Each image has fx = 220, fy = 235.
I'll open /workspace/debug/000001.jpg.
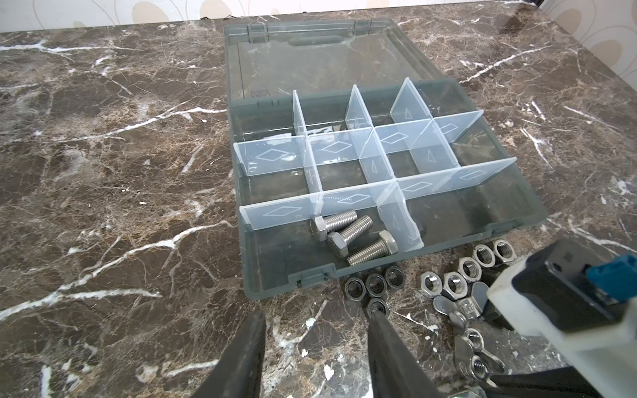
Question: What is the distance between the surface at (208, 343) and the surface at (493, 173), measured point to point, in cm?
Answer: 34.2 cm

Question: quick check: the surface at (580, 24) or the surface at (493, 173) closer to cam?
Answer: The surface at (493, 173)

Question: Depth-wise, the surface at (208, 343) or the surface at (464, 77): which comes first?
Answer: The surface at (208, 343)

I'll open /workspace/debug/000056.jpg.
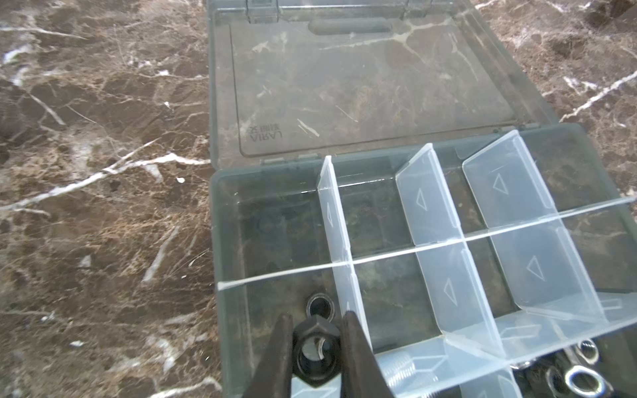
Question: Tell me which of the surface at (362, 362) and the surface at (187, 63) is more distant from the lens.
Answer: The surface at (187, 63)

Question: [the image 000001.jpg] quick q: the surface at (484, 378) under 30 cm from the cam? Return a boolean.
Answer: True

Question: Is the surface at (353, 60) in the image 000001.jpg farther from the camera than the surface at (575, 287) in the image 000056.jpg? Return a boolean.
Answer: True

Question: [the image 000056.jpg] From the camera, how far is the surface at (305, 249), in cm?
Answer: 17.9 cm

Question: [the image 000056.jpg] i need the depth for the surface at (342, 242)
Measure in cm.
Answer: 13.5 cm

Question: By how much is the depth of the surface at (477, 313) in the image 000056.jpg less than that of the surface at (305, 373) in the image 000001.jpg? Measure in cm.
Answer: 6.0 cm

